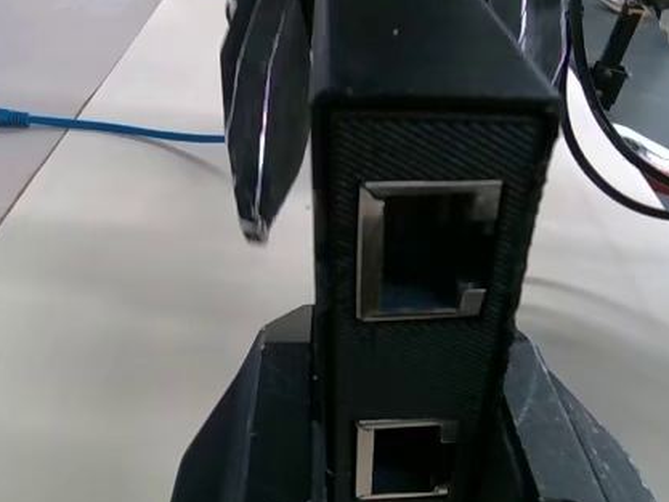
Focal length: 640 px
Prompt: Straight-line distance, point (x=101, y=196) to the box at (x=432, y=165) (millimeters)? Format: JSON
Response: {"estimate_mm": 307}

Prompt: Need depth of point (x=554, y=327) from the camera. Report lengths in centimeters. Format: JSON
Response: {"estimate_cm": 31.1}

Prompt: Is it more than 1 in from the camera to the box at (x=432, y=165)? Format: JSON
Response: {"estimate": true}

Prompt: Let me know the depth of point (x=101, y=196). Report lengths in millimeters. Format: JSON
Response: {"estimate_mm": 334}

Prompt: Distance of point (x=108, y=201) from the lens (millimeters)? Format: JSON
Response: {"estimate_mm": 331}

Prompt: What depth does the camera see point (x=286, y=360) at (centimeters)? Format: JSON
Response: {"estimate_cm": 7.6}

